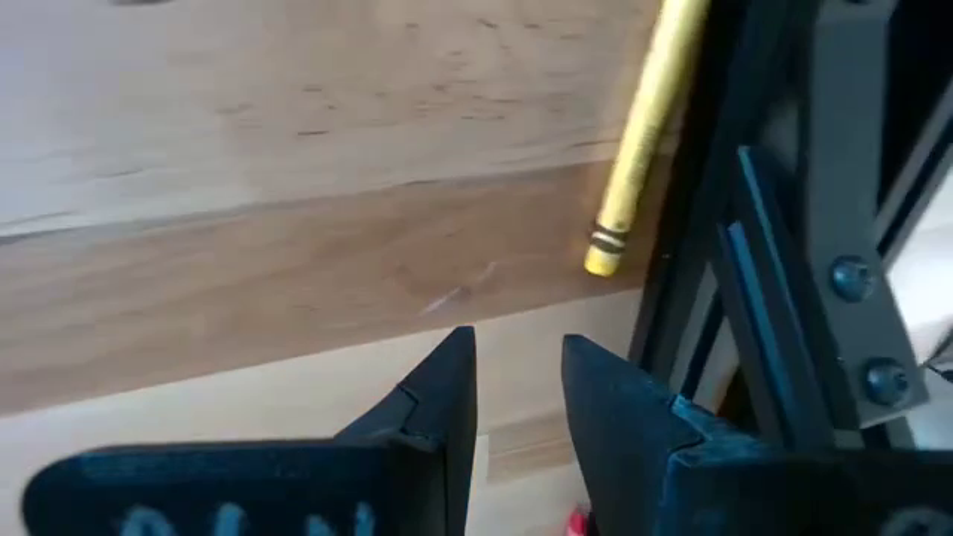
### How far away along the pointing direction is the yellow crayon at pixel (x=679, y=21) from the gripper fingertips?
0.019 metres

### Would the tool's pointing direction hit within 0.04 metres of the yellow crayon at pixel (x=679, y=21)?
no

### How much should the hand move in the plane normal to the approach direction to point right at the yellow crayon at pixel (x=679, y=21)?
0.031 metres right, then 0.069 metres up

